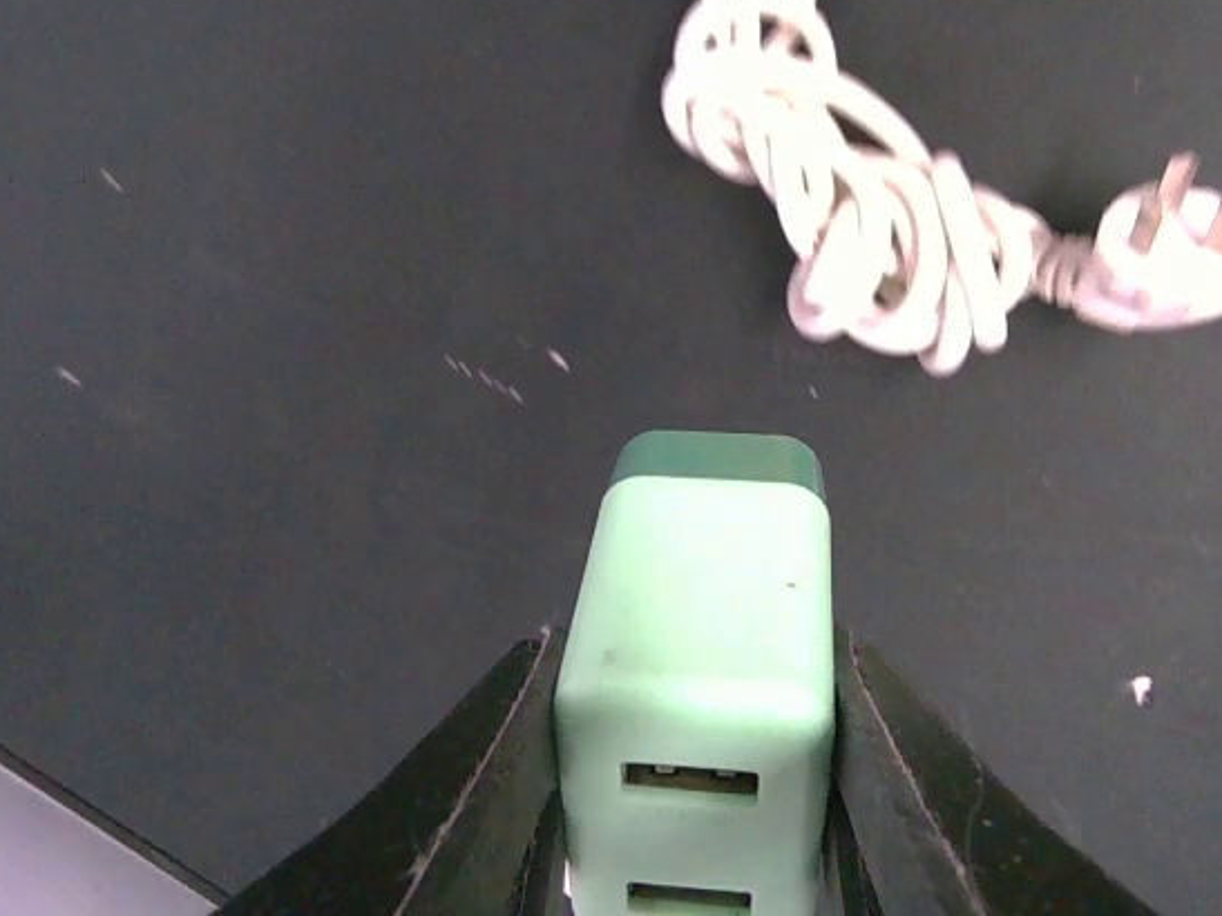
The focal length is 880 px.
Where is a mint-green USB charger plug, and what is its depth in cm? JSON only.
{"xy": [695, 675], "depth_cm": 8.1}
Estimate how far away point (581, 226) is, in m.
0.281
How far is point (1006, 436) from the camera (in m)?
0.249
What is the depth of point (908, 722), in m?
0.075
